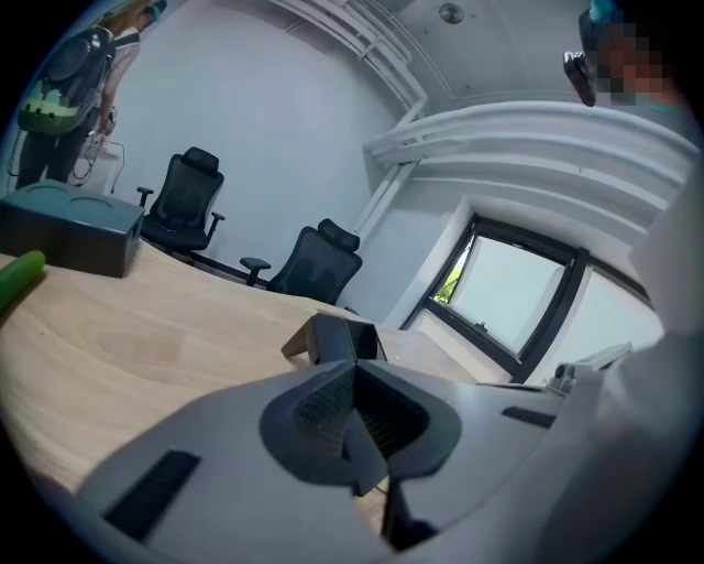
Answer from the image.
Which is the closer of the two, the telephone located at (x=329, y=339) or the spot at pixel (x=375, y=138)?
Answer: telephone located at (x=329, y=339)
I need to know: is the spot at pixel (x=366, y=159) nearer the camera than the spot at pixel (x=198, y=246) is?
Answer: No.
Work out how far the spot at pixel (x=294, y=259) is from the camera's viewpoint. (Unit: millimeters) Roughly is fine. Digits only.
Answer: 1064
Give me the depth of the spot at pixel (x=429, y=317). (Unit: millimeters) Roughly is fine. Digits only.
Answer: 1268
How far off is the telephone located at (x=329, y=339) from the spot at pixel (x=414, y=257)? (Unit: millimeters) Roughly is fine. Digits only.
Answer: 1191
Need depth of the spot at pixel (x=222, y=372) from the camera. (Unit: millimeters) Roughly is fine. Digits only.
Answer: 140
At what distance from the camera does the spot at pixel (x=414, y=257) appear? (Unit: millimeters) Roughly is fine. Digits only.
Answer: 1220
